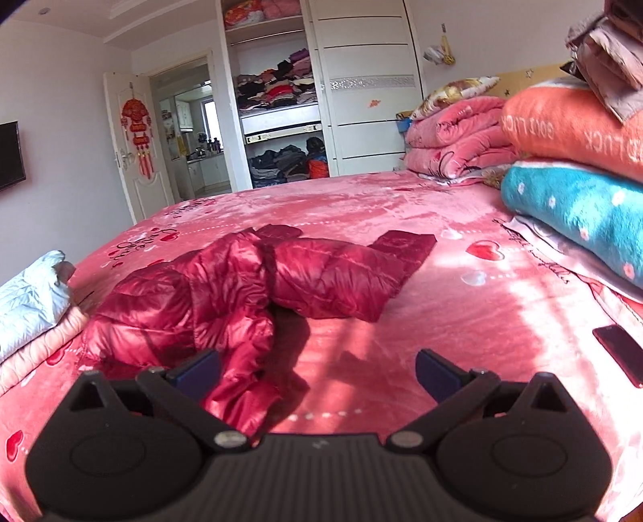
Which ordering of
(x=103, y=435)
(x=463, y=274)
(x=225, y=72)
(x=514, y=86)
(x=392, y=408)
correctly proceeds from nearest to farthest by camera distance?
1. (x=103, y=435)
2. (x=392, y=408)
3. (x=463, y=274)
4. (x=514, y=86)
5. (x=225, y=72)

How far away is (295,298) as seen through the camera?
0.341 m

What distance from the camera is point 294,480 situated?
0.044 metres

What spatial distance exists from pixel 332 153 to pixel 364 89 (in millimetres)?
631

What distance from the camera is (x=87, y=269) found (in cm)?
77.0

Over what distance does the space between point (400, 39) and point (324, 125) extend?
1.055 m

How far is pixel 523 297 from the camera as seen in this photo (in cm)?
37.6

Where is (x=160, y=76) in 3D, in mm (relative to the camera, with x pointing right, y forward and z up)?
(-1742, 2335, 2200)

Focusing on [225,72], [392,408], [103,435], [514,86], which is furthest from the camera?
[225,72]

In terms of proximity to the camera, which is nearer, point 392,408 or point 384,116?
point 392,408

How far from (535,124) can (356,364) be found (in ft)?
1.820

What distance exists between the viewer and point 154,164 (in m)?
2.538

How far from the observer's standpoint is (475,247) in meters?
0.534

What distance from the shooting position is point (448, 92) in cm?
97.0

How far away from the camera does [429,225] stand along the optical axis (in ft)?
2.120

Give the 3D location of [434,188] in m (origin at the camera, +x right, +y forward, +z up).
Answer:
(0.406, 0.996, 0.329)

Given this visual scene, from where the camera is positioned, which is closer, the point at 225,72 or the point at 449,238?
the point at 449,238

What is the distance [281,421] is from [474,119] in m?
1.192

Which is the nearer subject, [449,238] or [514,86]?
[449,238]

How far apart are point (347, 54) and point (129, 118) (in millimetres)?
2038

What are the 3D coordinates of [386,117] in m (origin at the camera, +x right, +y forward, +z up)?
(0.536, 2.179, 1.344)

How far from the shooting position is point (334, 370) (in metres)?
0.311

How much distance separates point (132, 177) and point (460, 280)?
2.799 metres
